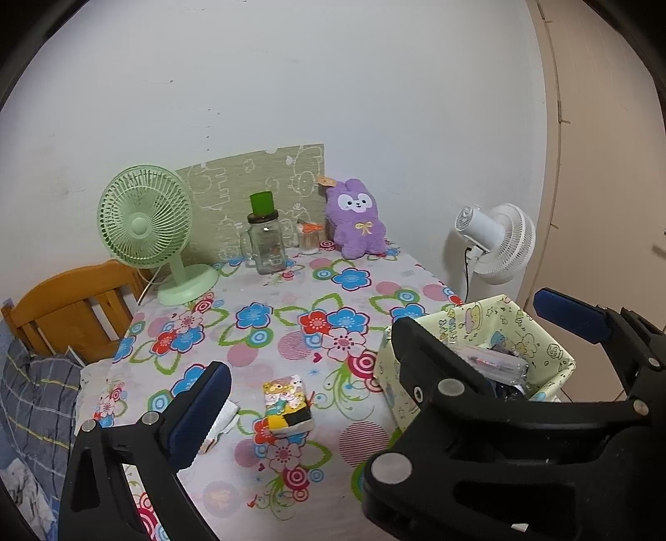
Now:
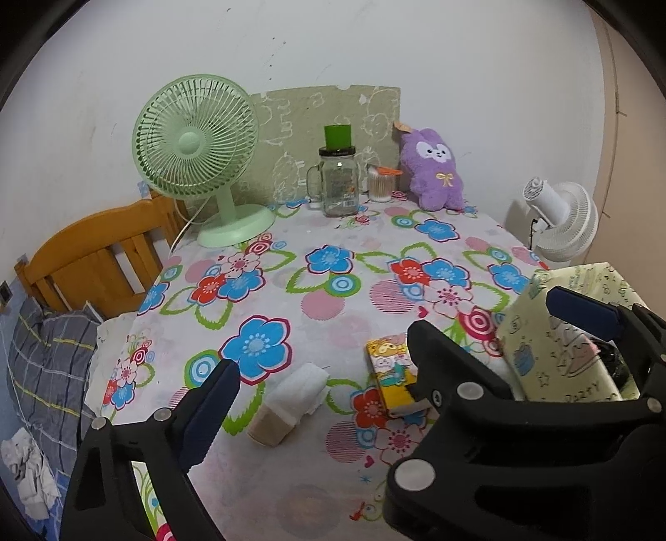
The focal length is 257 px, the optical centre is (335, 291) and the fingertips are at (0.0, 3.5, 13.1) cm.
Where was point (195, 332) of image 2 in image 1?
[155, 376]
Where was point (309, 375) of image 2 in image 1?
[224, 408]
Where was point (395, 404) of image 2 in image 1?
[275, 428]
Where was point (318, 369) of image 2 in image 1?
[230, 403]
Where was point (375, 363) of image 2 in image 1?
[266, 399]
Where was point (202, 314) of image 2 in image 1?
[159, 363]
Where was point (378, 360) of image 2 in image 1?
[268, 396]
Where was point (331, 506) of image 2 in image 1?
[236, 496]
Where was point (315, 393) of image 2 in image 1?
[228, 419]
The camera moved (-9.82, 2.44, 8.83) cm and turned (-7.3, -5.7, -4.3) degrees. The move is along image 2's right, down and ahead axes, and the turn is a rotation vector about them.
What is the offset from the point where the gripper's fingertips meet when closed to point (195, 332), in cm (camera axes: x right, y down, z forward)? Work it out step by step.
Match in image 1: (155, 376)
Lens distortion: too large to triangulate
Depth by eye: about 28.6 cm
Right of the camera: about -17.6 cm
Down from the camera: about 5.1 cm
From the fingertips = (right, down, depth) - fingertips = (-17.6, 5.1, 28.6) - (0.0, 3.5, 13.1) = (-17.6, 1.6, 15.5) cm
Between the fingers? no
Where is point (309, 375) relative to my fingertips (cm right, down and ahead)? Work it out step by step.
Match in image 1: (224, 408)
Lens distortion: too large to triangulate
Depth by eye: about 21.6 cm
Right of the camera: about -2.3 cm
Down from the camera: about 7.4 cm
From the fingertips = (right, down, depth) - fingertips = (-2.3, 7.4, 21.6) - (0.0, 3.5, 13.1) = (-2.3, 3.9, 8.5) cm
Between the fingers? no
